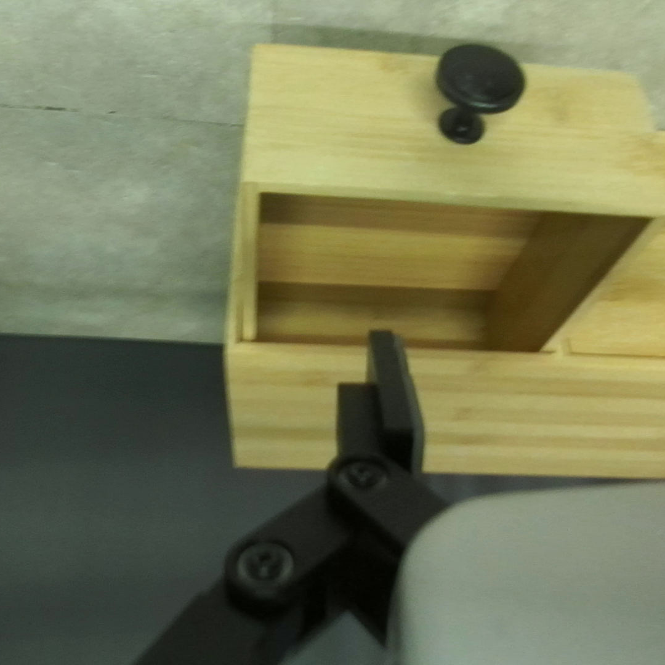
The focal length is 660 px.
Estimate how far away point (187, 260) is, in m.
0.547
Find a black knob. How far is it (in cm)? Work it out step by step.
Pixel: (480, 74)
Edges: (478, 45), (483, 133)
Span in pixels = sqrt((483 - 478)^2 + (133 - 45)^2) = 88 px
True span ≈ 3.0 cm
Distance from the camera = focal length * true span / span in pixels = 660 * 3.0 / 88 = 22.5 cm
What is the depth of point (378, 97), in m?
0.250
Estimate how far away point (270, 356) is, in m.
0.322
